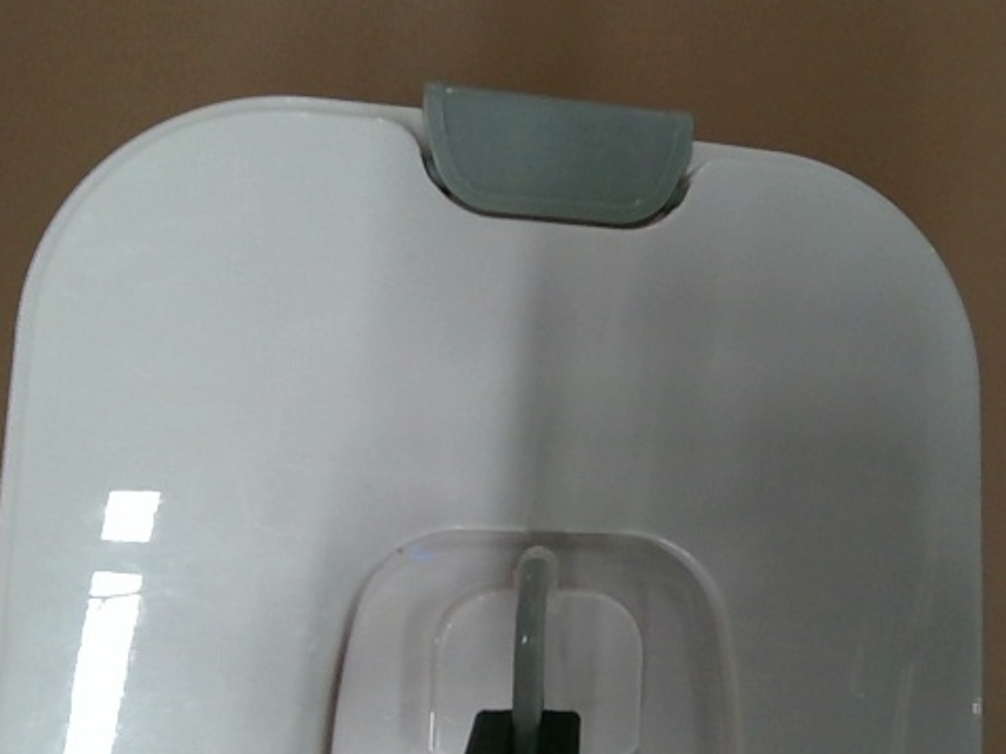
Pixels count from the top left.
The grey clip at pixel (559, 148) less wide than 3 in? Yes
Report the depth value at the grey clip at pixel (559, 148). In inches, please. About 8.2 in
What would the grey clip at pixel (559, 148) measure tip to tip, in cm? About 6.8 cm
